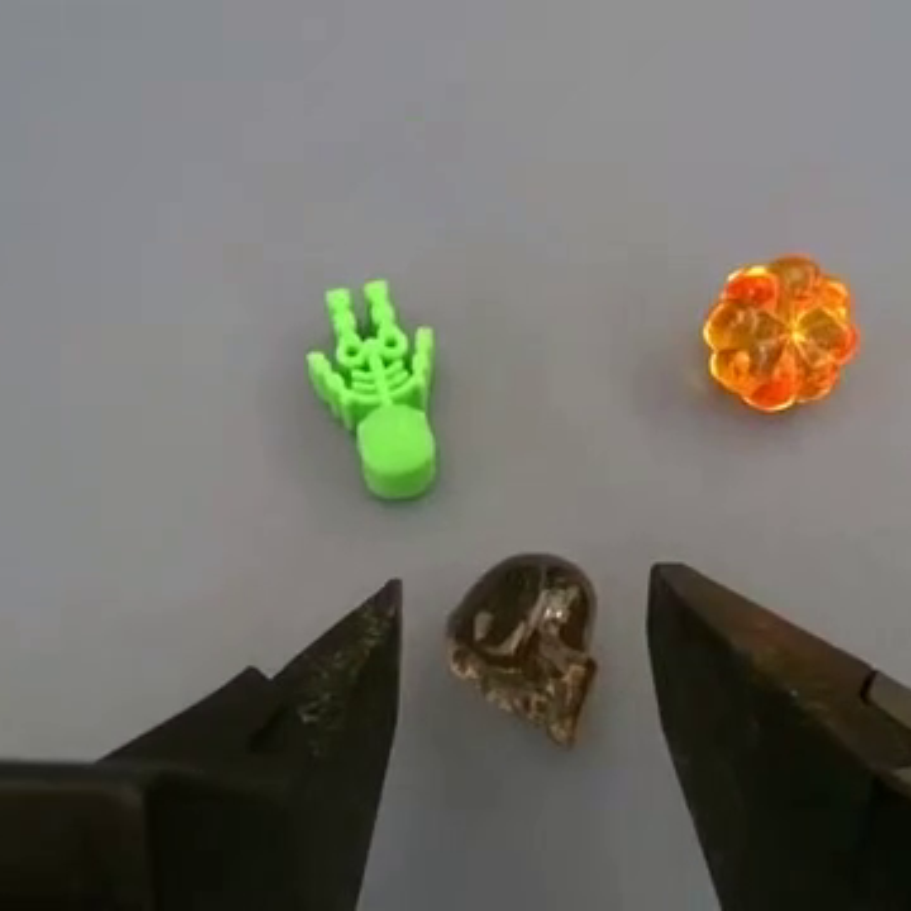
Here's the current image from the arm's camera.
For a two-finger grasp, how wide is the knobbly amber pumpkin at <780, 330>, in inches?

approx. 0.9 inches

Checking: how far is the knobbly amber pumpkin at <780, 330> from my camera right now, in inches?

approx. 4.9 inches

